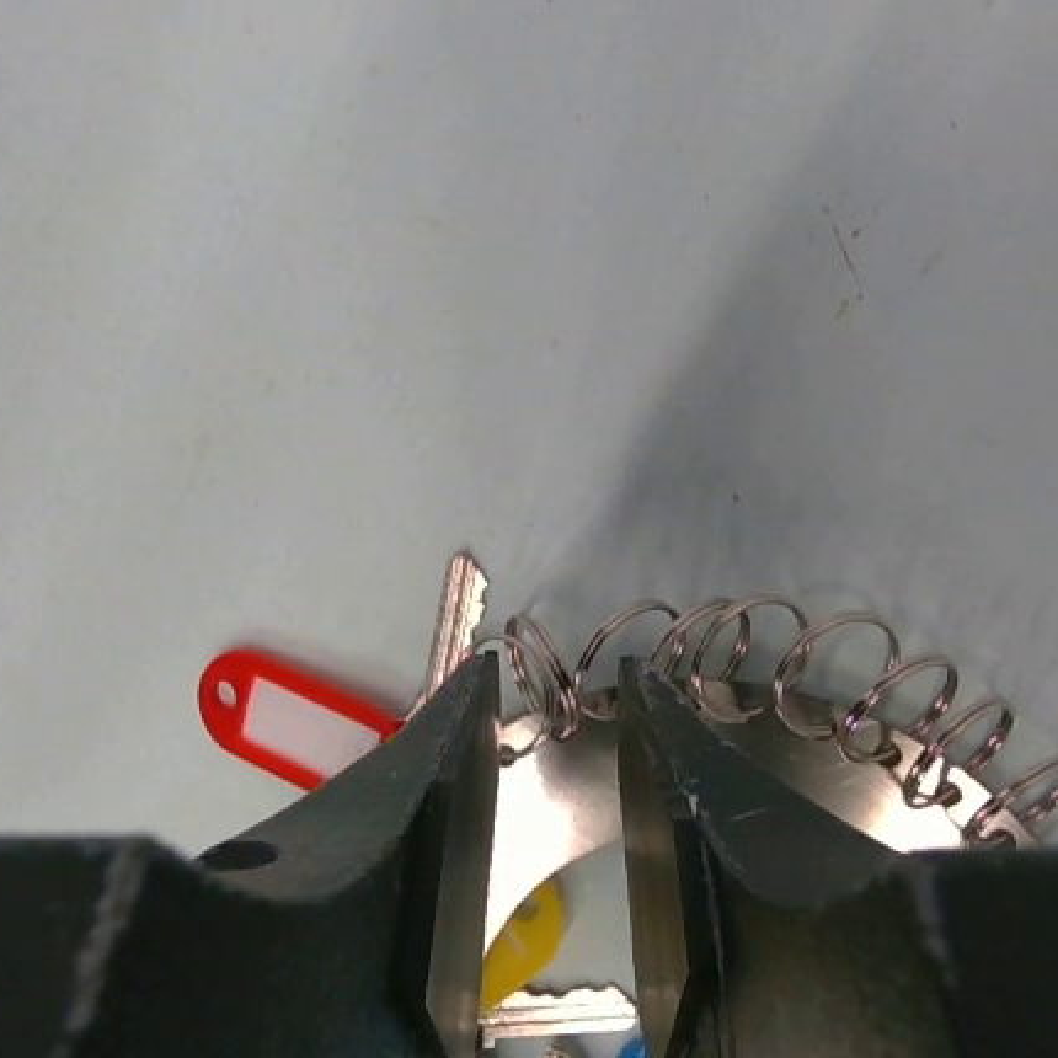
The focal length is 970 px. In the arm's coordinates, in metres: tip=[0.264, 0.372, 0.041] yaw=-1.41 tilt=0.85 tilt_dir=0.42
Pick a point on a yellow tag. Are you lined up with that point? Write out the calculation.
Yellow tag: pixel (522, 948)
Where the gripper would land if lowered straight down: (595, 656)
Error right in the image ≈ -0.013 m
Error up in the image ≈ -0.055 m
Image right, in the arm's axes = (cos(yaw), sin(yaw)) = (cos(-1.41), sin(-1.41)) = (0.160, -0.987)
Image up, in the arm's axes = (-sin(yaw), cos(yaw)) = (0.987, 0.160)
Move = error right * image right + error up * image up = -0.013 * (0.160, -0.987) + (-0.055) * (0.987, 0.160) = (-0.056, 0.004) m
New position = tip + move = (0.264, 0.372) + (-0.056, 0.004) = (0.208, 0.376) m
Length of the move = sqrt((-0.056)^2 + 0.004^2) = 0.056 m
Lined up (within 0.02 m)? 0.056 >= 0.02, so no
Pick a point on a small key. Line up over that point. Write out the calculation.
Small key: pixel (584, 1010)
Where the gripper would land if lowered straight down: (595, 656)
Error right in the image ≈ -0.003 m
Error up in the image ≈ -0.067 m
Image right, in the arm's axes = (cos(yaw), sin(yaw)) = (cos(-1.41), sin(-1.41)) = (0.160, -0.987)
Image up, in the arm's axes = (-sin(yaw), cos(yaw)) = (0.987, 0.160)
Move = error right * image right + error up * image up = -0.003 * (0.160, -0.987) + (-0.067) * (0.987, 0.160) = (-0.067, -0.008) m
New position = tip + move = (0.264, 0.372) + (-0.067, -0.008) = (0.197, 0.364) m
Length of the move = sqrt((-0.067)^2 + (-0.008)^2) = 0.067 m
Already lined up (within 0.02 m)? 0.067 >= 0.02, so no
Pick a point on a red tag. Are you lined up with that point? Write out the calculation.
Red tag: pixel (276, 714)
Where the gripper would land if lowered straight down: (595, 656)
Error right in the image ≈ -0.065 m
Error up in the image ≈ -0.015 m
Image right, in the arm's axes = (cos(yaw), sin(yaw)) = (cos(-1.41), sin(-1.41)) = (0.160, -0.987)
Image up, in the arm's axes = (-sin(yaw), cos(yaw)) = (0.987, 0.160)
Move = error right * image right + error up * image up = -0.065 * (0.160, -0.987) + (-0.015) * (0.987, 0.160) = (-0.025, 0.062) m
New position = tip + move = (0.264, 0.372) + (-0.025, 0.062) = (0.239, 0.434) m
Length of the move = sqrt((-0.025)^2 + 0.062^2) = 0.067 m
Lined up (within 0.02 m)? 0.067 >= 0.02, so no
